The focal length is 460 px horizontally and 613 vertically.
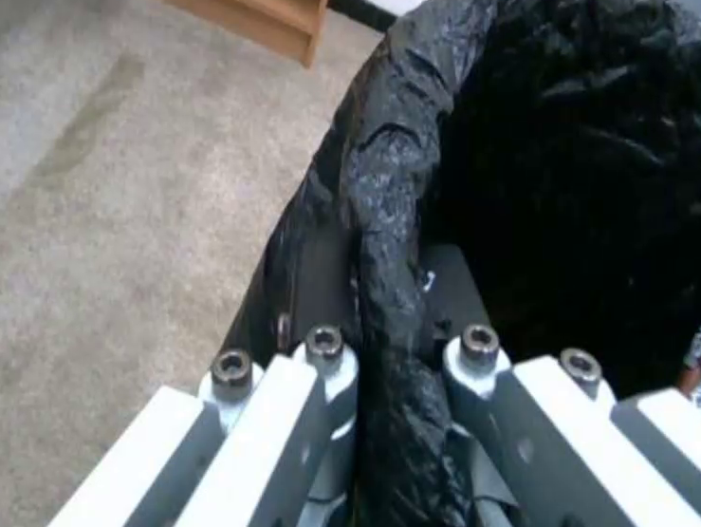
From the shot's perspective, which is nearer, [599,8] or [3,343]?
[599,8]

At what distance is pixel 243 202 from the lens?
0.659 m

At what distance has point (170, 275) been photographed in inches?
21.28

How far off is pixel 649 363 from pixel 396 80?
0.184 meters

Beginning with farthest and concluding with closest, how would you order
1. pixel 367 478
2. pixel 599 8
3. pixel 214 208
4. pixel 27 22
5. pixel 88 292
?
pixel 27 22
pixel 214 208
pixel 88 292
pixel 599 8
pixel 367 478

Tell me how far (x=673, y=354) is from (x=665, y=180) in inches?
2.40

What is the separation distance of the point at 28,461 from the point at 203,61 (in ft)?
1.982

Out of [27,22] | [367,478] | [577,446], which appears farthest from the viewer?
[27,22]

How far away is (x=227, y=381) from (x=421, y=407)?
3.3cm

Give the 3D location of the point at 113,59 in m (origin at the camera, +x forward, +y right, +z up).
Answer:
(0.733, -0.390, 0.252)

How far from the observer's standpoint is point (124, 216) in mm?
563

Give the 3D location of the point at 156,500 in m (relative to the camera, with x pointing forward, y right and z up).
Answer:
(0.061, -0.026, -0.024)

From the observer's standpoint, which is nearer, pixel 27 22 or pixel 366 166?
pixel 366 166

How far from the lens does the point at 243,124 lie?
76.5 cm

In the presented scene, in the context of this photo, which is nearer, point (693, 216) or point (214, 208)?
point (693, 216)

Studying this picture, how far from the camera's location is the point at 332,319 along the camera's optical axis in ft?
0.294

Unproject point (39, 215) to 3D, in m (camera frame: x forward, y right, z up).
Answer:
(0.518, -0.360, 0.042)

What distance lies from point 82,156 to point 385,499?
64.1 centimetres

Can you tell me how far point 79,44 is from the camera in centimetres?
72.6

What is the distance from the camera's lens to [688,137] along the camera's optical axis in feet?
0.623

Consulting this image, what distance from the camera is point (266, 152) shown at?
746 millimetres

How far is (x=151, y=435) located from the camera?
67 millimetres

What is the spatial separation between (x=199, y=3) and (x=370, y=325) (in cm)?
97.0
